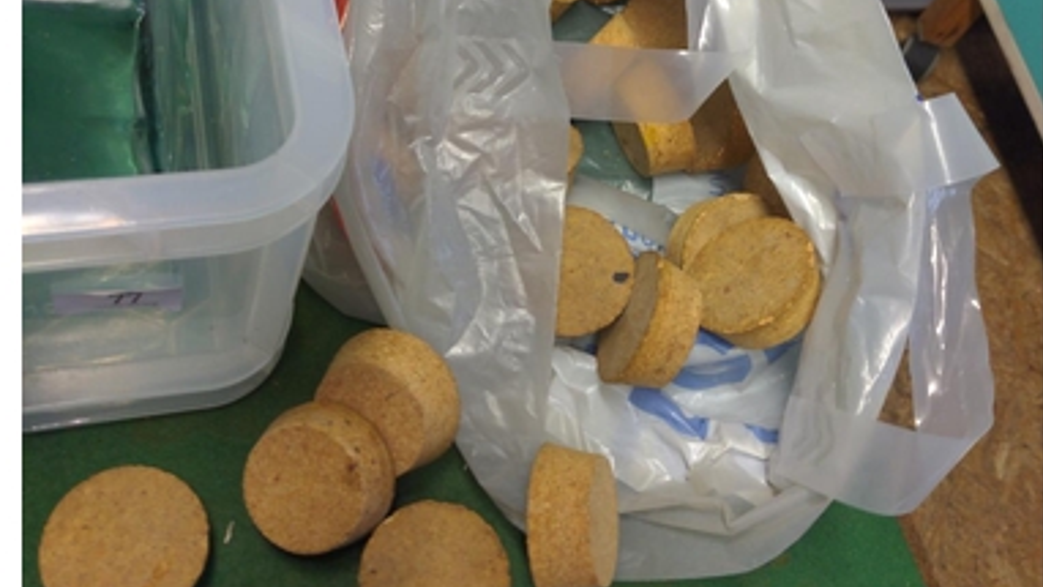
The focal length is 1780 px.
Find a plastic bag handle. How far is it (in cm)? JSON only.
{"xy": [935, 359], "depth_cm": 77.5}
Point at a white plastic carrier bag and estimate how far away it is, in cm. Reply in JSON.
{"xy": [479, 91], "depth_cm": 74.9}
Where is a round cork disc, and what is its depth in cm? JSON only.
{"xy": [124, 547], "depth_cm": 68.9}
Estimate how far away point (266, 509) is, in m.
0.70
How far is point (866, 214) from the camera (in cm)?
78.8
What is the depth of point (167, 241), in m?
0.59
